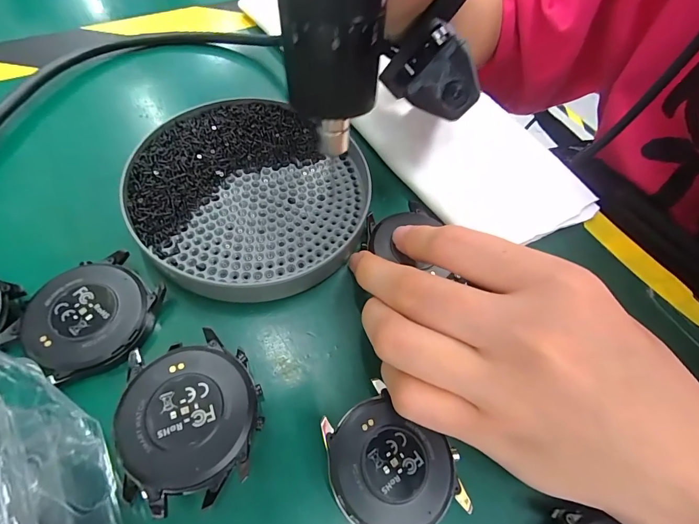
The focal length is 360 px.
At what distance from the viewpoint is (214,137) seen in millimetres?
187

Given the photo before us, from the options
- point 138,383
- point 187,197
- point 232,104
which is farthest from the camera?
point 232,104

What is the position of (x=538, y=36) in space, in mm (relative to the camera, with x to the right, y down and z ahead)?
(130, -155, 249)

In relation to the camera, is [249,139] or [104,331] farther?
[249,139]

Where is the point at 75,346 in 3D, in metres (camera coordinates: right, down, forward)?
(-0.102, 0.032, 0.135)

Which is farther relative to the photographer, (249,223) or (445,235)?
(249,223)

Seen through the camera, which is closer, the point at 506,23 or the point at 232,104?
the point at 232,104

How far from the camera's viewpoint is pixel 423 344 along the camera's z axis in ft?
0.382

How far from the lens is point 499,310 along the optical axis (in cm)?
11.4

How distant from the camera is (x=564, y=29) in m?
0.231

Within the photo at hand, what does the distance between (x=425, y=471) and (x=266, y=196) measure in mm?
139

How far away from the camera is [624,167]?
0.878ft

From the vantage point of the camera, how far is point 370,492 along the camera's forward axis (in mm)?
123

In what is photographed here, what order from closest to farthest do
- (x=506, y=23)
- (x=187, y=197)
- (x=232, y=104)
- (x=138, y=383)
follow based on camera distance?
(x=138, y=383), (x=187, y=197), (x=232, y=104), (x=506, y=23)

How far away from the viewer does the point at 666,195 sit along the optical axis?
26.2 cm

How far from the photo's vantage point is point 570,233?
8.16 inches

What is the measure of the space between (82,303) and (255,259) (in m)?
0.068

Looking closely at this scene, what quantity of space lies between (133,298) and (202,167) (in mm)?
72

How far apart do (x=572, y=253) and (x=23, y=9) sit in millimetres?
894

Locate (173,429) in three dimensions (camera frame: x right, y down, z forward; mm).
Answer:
(-57, 54, 117)

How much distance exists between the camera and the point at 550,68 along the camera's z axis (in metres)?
0.259

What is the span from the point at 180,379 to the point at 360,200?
11.6 centimetres
